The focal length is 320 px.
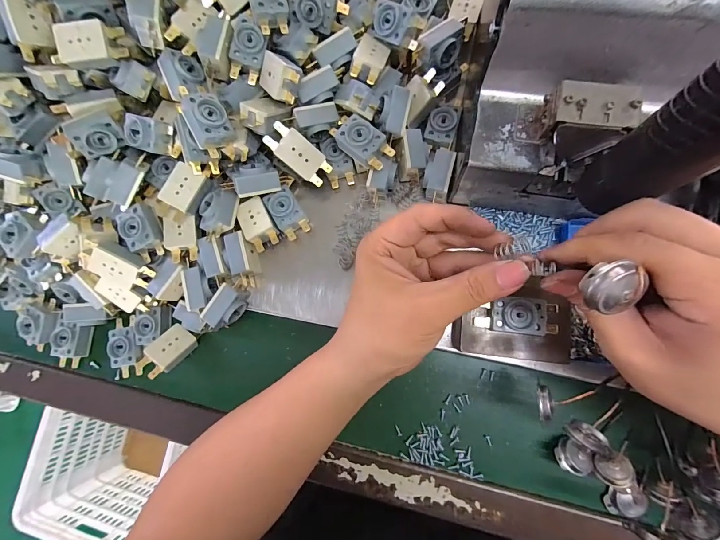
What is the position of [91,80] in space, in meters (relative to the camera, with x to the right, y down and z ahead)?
(-0.226, -0.160, 0.273)

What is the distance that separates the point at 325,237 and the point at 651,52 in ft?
0.80

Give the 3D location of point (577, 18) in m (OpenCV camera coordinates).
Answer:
(0.111, -0.128, 0.166)

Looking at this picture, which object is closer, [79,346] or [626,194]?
[626,194]

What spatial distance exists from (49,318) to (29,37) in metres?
0.25

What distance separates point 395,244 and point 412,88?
0.529 feet

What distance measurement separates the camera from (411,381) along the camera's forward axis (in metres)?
0.30

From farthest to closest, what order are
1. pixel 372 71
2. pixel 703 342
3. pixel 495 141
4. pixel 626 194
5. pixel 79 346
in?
pixel 79 346
pixel 372 71
pixel 495 141
pixel 626 194
pixel 703 342

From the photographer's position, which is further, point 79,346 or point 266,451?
point 79,346

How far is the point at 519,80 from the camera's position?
209 millimetres

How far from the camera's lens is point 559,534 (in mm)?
263

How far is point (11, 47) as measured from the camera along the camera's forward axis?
0.26 meters

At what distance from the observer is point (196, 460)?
9.69 inches

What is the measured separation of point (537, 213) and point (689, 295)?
0.16 m

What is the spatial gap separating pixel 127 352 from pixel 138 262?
0.10 m

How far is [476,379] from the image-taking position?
0.29 metres

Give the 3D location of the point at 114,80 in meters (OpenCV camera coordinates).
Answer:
(-0.205, -0.158, 0.271)

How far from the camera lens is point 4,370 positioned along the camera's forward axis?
0.35 metres

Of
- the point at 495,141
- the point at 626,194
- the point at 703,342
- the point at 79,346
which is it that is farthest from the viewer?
the point at 79,346

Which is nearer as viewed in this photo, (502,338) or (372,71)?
(502,338)

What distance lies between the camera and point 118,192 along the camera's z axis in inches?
10.63

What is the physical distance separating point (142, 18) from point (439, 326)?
0.30 m

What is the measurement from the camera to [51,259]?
30.3 centimetres
